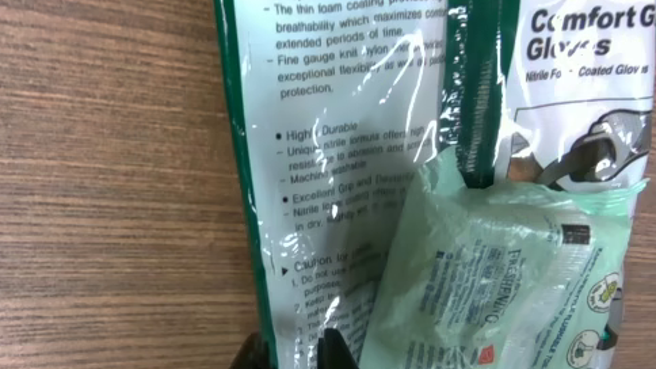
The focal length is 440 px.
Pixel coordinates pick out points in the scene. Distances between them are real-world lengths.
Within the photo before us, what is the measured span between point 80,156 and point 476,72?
10.3 centimetres

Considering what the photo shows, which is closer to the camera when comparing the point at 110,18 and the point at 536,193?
the point at 110,18

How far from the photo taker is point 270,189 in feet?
0.35

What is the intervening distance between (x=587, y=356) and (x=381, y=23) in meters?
0.12

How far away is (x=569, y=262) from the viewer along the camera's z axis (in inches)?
4.68

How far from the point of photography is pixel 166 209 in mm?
109

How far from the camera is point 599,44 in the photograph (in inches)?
5.11

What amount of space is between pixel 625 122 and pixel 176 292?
13.9cm

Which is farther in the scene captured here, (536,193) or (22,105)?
(536,193)

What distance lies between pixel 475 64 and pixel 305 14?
0.05 m

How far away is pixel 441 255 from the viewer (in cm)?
10.9

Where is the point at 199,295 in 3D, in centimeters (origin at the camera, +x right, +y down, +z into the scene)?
(-3.5, 3.0, 11.8)

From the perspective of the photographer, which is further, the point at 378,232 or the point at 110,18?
the point at 378,232

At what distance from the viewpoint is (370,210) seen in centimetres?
11.9

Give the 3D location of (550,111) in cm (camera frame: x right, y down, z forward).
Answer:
(6.3, -2.1, 13.1)

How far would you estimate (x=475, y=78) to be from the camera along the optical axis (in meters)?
0.12

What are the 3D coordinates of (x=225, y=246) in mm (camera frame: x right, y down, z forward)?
(-28, 17, 117)

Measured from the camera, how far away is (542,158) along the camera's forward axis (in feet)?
0.44

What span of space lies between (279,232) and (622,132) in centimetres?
10.7

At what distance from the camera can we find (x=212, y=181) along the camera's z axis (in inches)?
4.40

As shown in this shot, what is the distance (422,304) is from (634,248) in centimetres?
11.5
